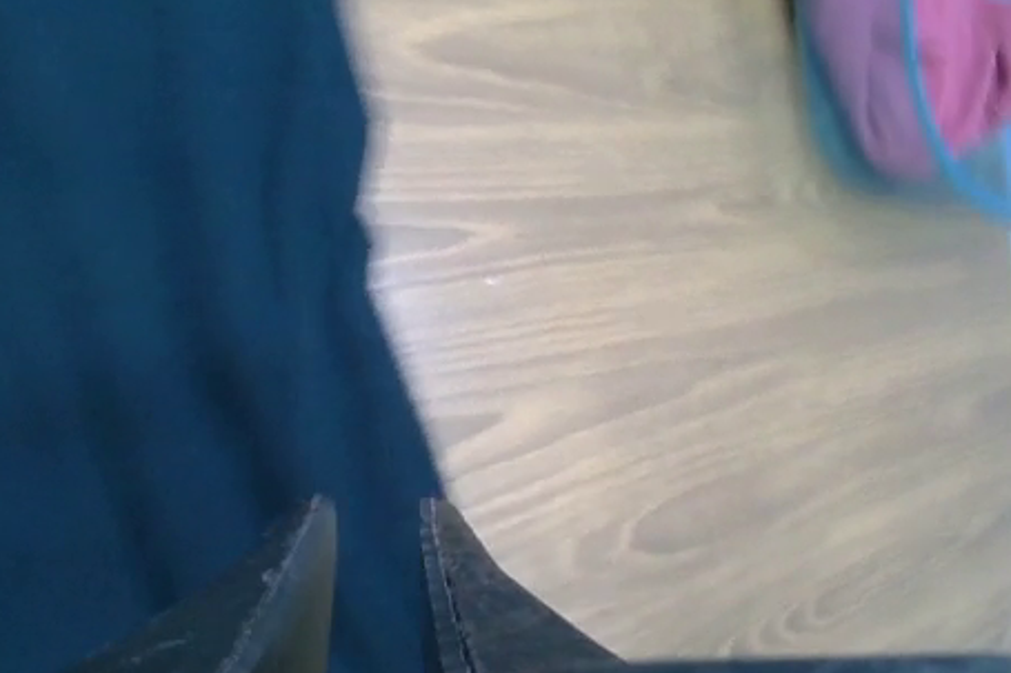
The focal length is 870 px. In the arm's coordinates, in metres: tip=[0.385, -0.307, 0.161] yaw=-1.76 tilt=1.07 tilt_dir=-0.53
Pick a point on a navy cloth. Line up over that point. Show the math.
Navy cloth: at (34, 320)
Where the gripper would land: (156, 506)
Offset right in the image ≈ -0.037 m
Offset up in the image ≈ 0.054 m
Image right, in the arm's axes = (cos(yaw), sin(yaw)) = (cos(-1.76), sin(-1.76)) = (-0.188, -0.982)
Image up, in the arm's axes = (-sin(yaw), cos(yaw)) = (0.982, -0.188)
Move = offset right * image right + offset up * image up = -0.037 * (-0.188, -0.982) + 0.054 * (0.982, -0.188) = (0.060, 0.026) m
New position = tip + move = (0.385, -0.307) + (0.060, 0.026) = (0.445, -0.281) m
Length of the move = sqrt(0.060^2 + 0.026^2) = 0.065 m
Already lined up (within 0.02 m)? 0.065 >= 0.02, so no
